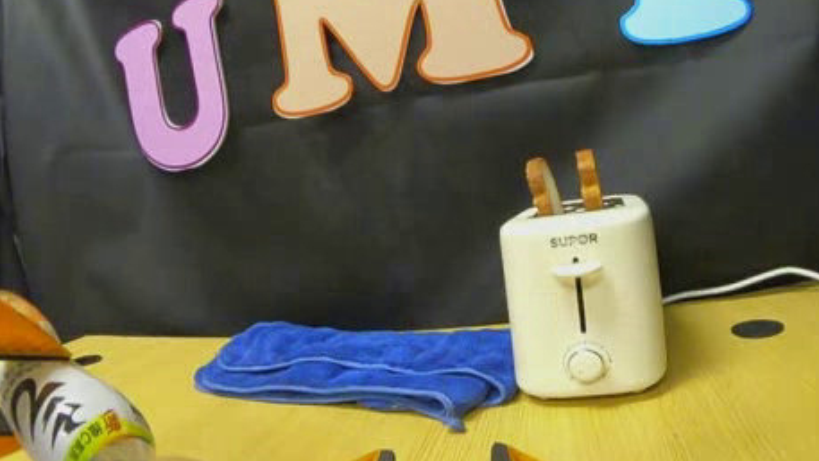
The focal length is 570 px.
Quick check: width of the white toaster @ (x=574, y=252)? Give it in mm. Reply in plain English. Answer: 120 mm, roughly.
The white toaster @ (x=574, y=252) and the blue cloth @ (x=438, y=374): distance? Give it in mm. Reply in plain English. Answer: approx 171 mm
